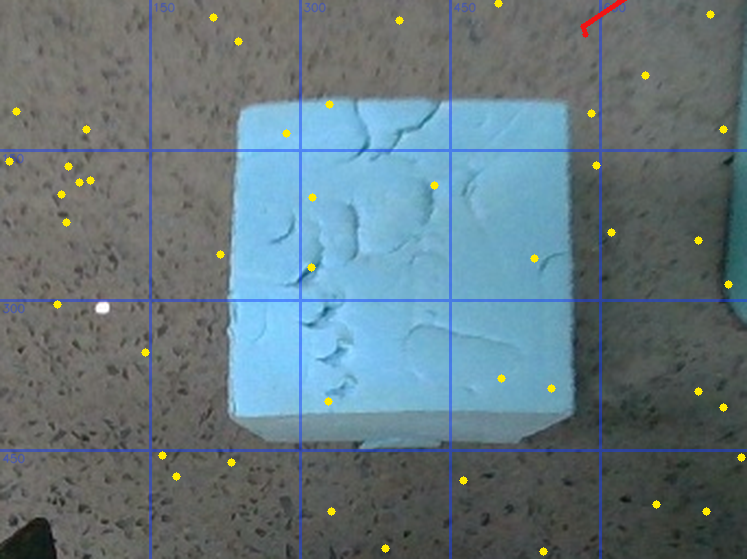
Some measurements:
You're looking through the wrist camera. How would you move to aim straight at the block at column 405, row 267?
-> 0.5cm to the right, 0.7cm up
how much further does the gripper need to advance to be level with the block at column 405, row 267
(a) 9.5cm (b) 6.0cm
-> (b)
